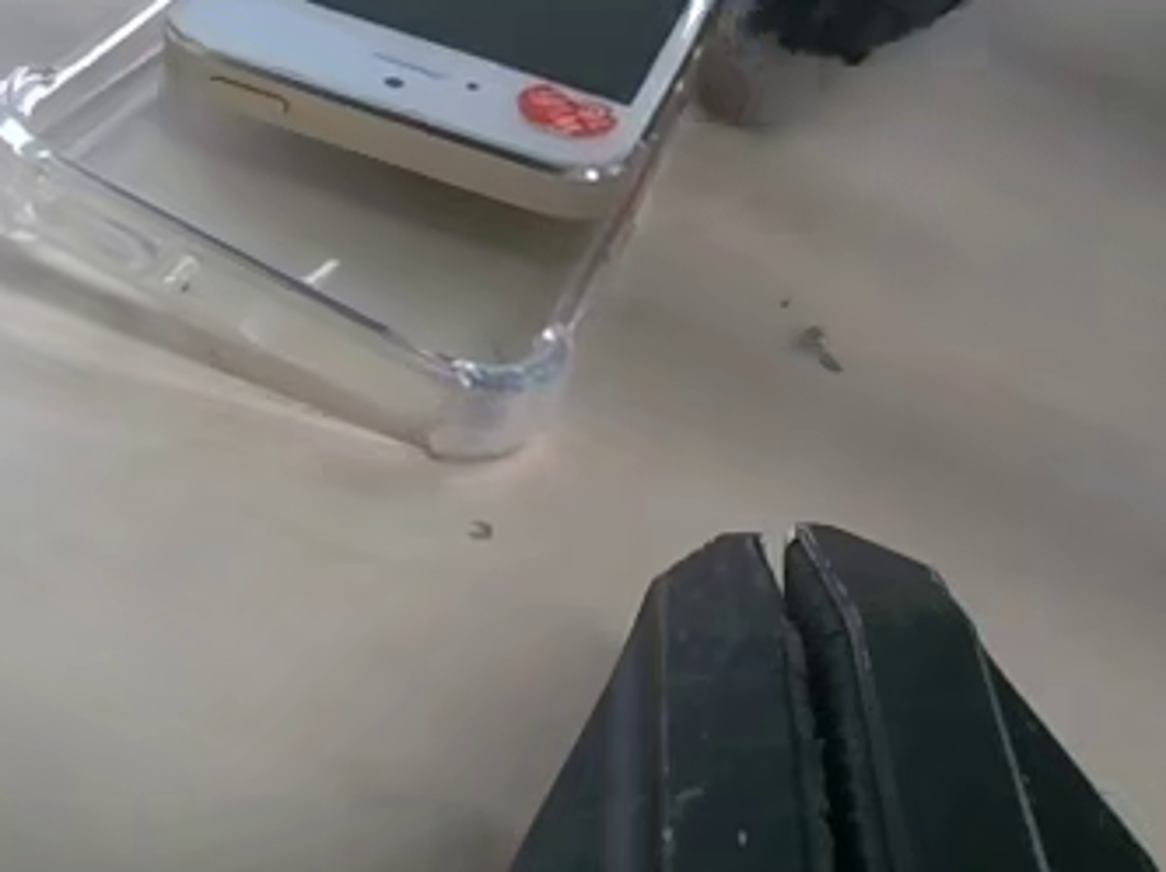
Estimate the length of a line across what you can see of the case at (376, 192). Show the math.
Physical size ≈ 6.0 cm
Opposite edges: (59, 63), (597, 282)
Size in pixels = √((597 - 59)² + (282 - 63)²) = 581 px
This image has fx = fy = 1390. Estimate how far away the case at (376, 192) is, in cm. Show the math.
Depth = focal length × physical size / size in pixels = 1390 × 6.0 / 581 = 14.4 cm
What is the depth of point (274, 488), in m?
0.119
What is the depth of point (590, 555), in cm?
13.7
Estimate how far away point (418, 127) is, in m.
0.134
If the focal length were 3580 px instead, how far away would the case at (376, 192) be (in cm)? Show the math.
Depth = focal length × physical size / size in pixels = 3580 × 6.0 / 581 = 37.0 cm
